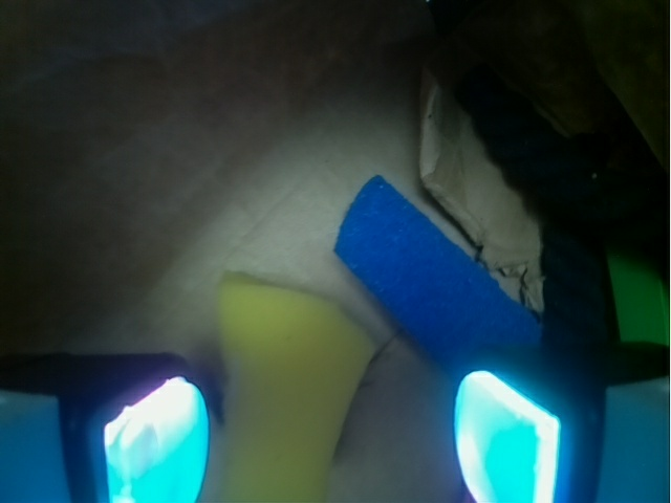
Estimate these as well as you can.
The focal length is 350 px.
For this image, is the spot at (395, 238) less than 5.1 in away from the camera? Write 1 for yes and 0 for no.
1
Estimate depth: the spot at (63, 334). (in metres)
0.10 m.
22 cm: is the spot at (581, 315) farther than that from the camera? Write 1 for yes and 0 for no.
0
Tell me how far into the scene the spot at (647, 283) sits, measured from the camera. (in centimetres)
9 cm.
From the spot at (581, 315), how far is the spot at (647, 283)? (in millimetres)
20 mm.
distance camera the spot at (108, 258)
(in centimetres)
10 cm.
